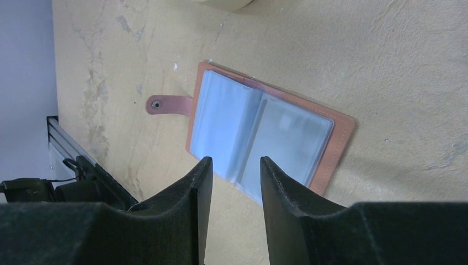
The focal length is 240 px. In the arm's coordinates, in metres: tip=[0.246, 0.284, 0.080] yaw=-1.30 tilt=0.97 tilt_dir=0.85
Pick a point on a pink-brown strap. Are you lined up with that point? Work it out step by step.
Pink-brown strap: pixel (161, 104)
Going straight down, the gripper lands at: (283, 147)
Gap right in the image ≈ -0.135 m
Gap up in the image ≈ 0.034 m
Image right, in the arm's axes = (cos(yaw), sin(yaw)) = (cos(-1.30), sin(-1.30)) = (0.267, -0.964)
Image up, in the arm's axes = (-sin(yaw), cos(yaw)) = (0.964, 0.267)
Move = gap right × image right + gap up × image up = -0.135 × (0.267, -0.964) + 0.034 × (0.964, 0.267) = (-0.003, 0.139) m
Target = tip + move = (0.246, 0.284) + (-0.003, 0.139) = (0.243, 0.423) m
Length of the move = √((-0.003)² + 0.139²) = 0.139 m
Lined up (within 0.02 m)? 0.139 ≥ 0.02, so no
